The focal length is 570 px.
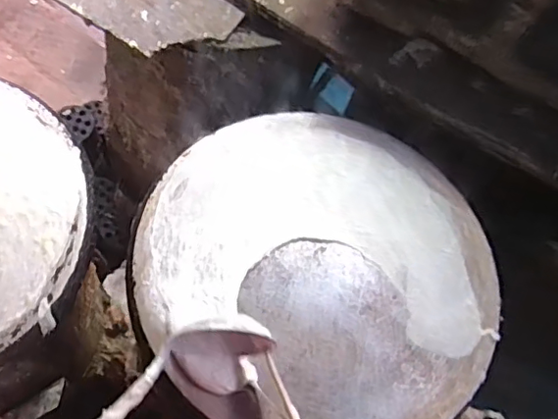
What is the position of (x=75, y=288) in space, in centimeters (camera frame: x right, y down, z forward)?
(-21.3, 8.2, 56.2)

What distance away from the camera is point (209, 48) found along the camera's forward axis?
0.75 metres

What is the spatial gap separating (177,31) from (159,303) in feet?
1.21

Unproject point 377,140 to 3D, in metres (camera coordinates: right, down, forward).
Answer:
(0.106, -0.075, 0.713)

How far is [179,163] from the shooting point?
63.4 centimetres

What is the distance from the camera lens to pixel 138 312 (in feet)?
1.80

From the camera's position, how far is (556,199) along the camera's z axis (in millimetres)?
829

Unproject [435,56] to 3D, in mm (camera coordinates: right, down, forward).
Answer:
(185, -184, 792)

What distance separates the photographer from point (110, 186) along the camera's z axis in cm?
129.6

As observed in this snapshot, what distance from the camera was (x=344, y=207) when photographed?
645 mm

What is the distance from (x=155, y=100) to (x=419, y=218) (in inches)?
17.06

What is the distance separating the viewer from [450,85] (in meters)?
0.79

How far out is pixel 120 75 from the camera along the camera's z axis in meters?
0.92

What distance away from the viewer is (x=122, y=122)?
107.2 cm
